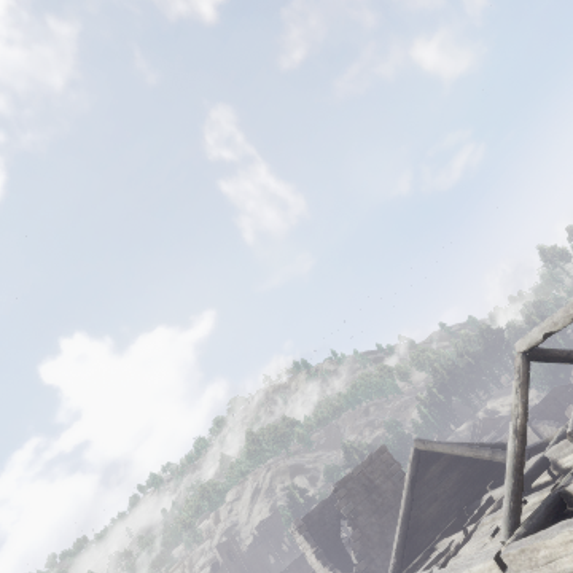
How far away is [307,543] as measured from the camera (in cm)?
3261

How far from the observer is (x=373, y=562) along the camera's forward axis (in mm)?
28801

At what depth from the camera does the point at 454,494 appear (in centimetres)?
2222

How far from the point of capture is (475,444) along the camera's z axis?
23.3 meters

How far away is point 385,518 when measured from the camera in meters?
30.0

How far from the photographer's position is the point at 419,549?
21.0 meters

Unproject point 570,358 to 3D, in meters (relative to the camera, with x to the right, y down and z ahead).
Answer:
(8.77, 2.13, 15.34)

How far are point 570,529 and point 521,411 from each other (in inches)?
187

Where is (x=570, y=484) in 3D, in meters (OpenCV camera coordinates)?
(6.96, 4.70, 12.54)

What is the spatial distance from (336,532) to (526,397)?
23.9 metres

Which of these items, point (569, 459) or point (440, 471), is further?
point (440, 471)

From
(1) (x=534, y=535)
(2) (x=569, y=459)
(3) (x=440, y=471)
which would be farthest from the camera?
(3) (x=440, y=471)

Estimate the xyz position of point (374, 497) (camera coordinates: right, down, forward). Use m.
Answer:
(5.28, 11.72, 30.55)

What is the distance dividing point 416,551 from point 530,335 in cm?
1105

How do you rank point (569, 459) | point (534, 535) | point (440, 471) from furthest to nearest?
point (440, 471), point (569, 459), point (534, 535)

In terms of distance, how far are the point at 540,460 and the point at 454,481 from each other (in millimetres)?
4756

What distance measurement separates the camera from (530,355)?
15143 mm

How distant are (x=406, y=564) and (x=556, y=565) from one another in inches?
452

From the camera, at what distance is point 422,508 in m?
21.8

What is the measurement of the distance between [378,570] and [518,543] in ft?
63.1

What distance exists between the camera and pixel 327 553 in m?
34.0
